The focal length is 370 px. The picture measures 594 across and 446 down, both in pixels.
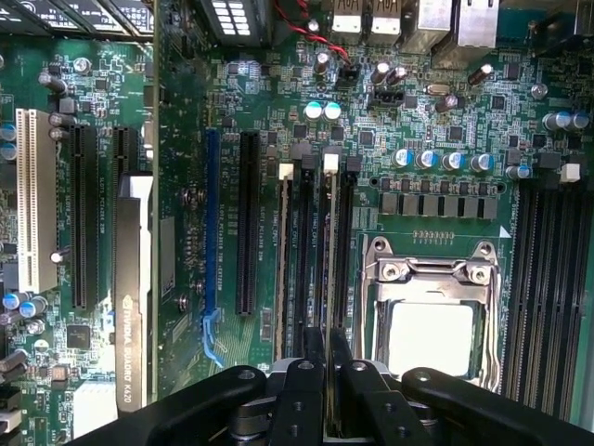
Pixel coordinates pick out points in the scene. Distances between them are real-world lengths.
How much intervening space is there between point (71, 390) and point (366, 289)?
0.16 metres

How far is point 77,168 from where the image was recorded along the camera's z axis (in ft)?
0.57

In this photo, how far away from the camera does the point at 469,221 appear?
18.9 centimetres

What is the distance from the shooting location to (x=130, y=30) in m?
0.17

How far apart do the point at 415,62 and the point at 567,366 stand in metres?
0.18

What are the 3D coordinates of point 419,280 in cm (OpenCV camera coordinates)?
(6.3, 2.7, 18.6)

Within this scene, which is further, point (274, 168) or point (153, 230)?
point (274, 168)

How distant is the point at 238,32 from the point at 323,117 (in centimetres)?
5.5

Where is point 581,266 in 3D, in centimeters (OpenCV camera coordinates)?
(15.1, 2.1, 19.1)

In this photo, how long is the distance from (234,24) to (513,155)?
0.493 feet

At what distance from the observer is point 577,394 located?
0.650 ft

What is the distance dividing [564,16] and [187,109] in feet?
0.57

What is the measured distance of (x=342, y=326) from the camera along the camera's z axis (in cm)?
19.0

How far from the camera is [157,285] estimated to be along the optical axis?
117 millimetres

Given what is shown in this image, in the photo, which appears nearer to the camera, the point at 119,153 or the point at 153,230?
the point at 153,230

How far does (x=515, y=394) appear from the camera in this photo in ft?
0.65

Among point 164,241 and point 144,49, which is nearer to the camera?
point 164,241

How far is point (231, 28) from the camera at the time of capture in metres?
0.16

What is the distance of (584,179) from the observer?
0.17 m

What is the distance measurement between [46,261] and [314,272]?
13.1cm

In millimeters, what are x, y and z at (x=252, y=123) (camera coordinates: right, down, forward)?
(-22, -52, 183)
